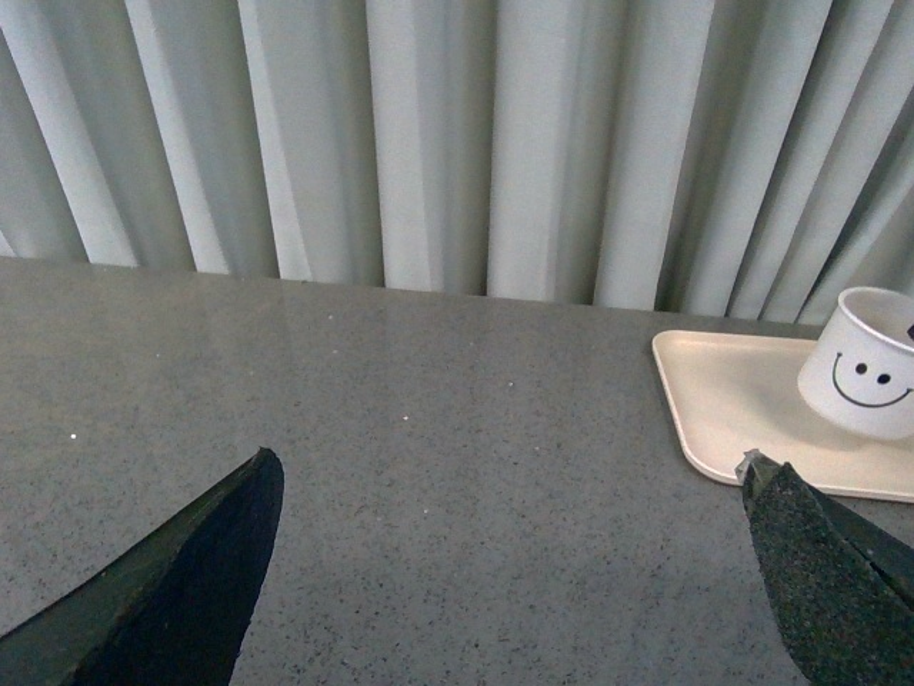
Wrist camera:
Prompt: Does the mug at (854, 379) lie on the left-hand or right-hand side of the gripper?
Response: Right.

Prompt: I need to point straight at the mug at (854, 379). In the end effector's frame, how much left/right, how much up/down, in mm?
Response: Right: 280 mm, down: 152 mm.

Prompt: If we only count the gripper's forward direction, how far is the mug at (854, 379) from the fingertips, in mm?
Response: 266 mm.

